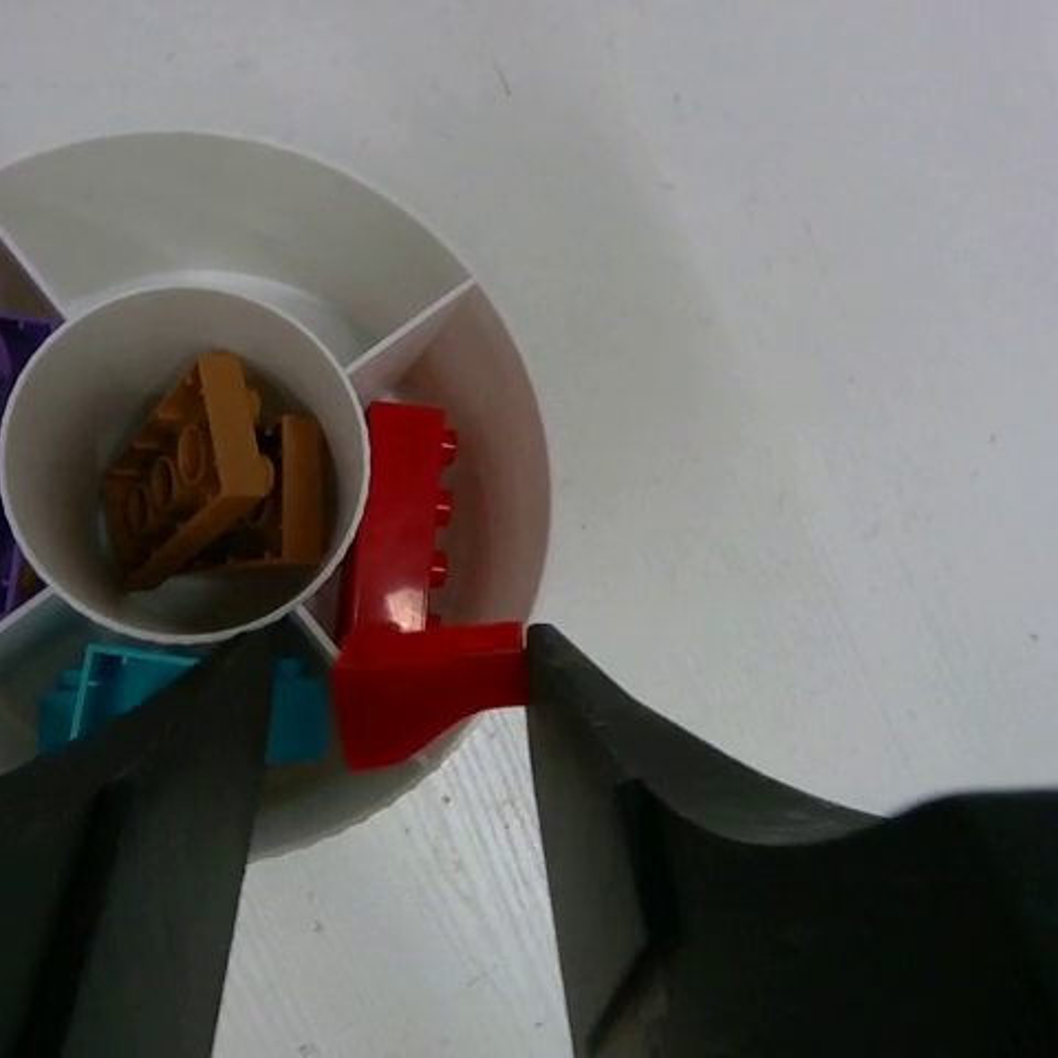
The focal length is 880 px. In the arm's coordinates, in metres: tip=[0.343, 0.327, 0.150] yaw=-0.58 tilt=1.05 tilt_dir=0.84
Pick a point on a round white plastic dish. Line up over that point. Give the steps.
Round white plastic dish: at (98, 230)
Where the gripper would land: (397, 648)
Gap right in the picture ≈ -0.058 m
Gap up in the picture ≈ 0.094 m
Picture right, in the arm's axes = (cos(yaw), sin(yaw)) = (cos(-0.58), sin(-0.58)) = (0.836, -0.548)
Picture up, in the arm's axes = (-sin(yaw), cos(yaw)) = (0.548, 0.836)
Move = gap right * picture right + gap up * picture up = -0.058 * (0.836, -0.548) + 0.094 * (0.548, 0.836) = (0.003, 0.110) m
New position = tip + move = (0.343, 0.327) + (0.003, 0.110) = (0.346, 0.437) m
Length of the move = sqrt(0.003^2 + 0.110^2) = 0.110 m
Lined up before moving (within 0.02 m)? 0.110 >= 0.02, so no
